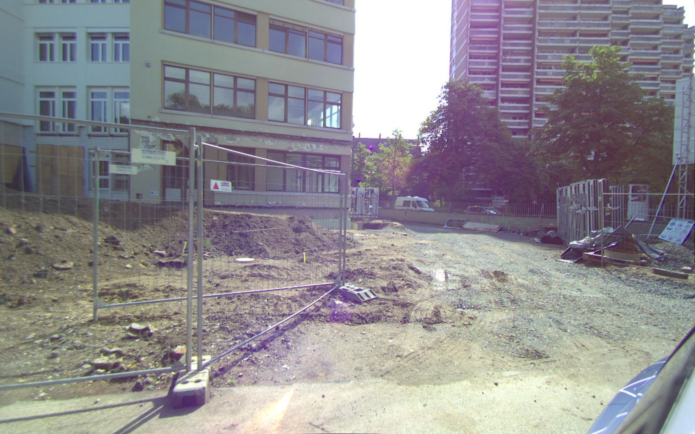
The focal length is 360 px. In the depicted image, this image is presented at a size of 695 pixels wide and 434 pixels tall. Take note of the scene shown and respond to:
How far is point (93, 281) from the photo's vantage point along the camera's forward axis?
5.99 meters

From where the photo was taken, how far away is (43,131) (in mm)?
27096

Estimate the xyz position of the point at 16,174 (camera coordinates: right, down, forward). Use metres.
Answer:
(-22.53, -2.59, 24.84)

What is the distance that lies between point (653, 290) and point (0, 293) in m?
11.2

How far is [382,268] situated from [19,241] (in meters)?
6.94

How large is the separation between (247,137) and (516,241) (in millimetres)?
15755

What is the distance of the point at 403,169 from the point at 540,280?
28.4 m

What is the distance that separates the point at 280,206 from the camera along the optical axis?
2278 centimetres

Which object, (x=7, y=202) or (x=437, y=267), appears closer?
(x=7, y=202)

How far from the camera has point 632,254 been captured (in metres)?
9.36

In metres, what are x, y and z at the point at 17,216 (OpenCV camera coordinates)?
(-6.26, 0.07, 6.91)

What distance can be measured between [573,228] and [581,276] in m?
6.17

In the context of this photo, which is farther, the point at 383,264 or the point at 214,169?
the point at 214,169

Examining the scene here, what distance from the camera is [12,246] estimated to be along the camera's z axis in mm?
5971

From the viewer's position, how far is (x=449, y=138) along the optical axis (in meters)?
33.8

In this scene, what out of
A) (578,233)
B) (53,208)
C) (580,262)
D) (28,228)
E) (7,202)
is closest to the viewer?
(28,228)

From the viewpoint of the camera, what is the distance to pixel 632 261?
9.18 metres

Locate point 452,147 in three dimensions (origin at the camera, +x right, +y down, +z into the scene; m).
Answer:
(9.71, -5.55, 31.88)

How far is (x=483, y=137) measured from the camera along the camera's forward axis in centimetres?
3131

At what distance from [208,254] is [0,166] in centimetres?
2457

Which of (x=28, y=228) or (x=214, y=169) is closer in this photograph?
(x=28, y=228)

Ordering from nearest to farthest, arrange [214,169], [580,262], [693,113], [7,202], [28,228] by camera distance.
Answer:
[28,228] < [7,202] < [580,262] < [693,113] < [214,169]

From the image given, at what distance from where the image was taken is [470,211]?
26565 mm
